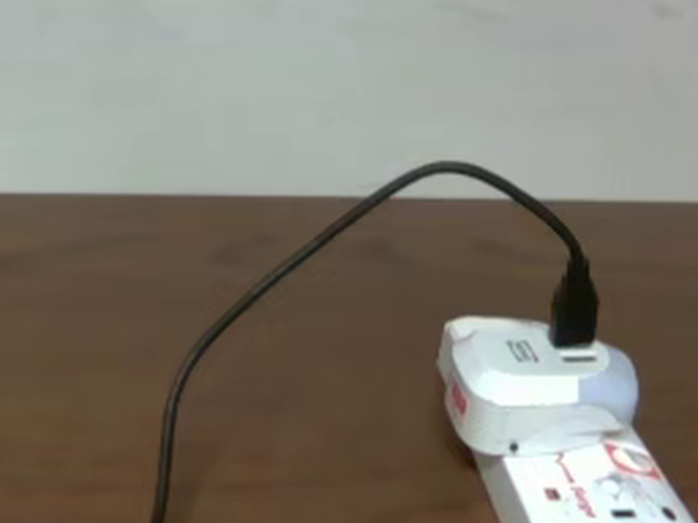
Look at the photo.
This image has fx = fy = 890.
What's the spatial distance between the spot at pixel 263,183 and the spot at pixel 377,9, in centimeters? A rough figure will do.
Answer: About 14 centimeters
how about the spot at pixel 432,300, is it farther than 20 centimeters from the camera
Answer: Yes
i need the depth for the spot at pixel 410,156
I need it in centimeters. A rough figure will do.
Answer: About 62 centimeters
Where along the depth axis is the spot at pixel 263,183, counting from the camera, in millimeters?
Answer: About 618 millimeters
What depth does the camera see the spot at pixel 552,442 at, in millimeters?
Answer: About 341 millimeters
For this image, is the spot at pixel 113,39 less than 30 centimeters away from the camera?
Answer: No
